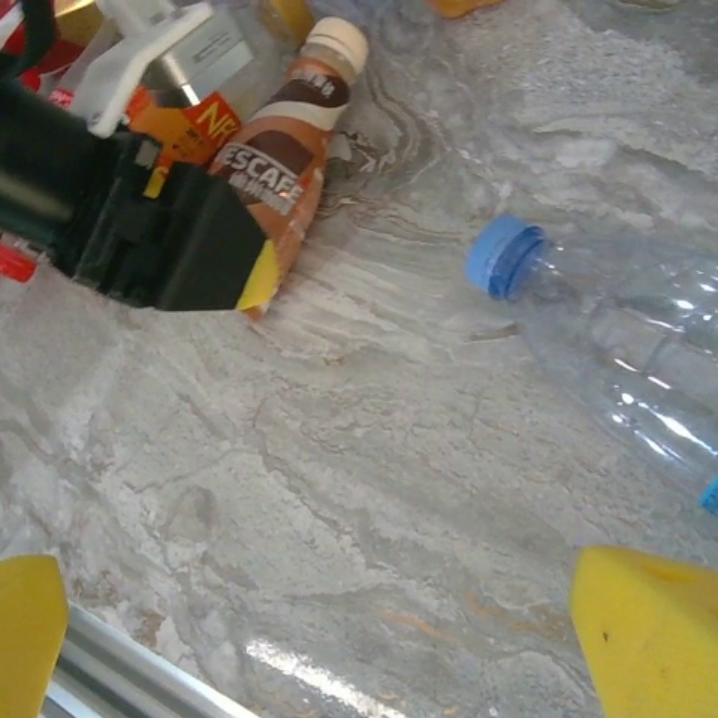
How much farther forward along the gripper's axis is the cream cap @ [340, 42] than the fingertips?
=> ~29.6 cm
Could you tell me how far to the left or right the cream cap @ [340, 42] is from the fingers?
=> Right 1.6 cm
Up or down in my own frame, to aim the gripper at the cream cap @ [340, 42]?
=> Up
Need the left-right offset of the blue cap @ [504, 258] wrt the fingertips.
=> Right 7.3 cm
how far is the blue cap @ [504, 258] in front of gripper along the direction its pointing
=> ~14.8 cm
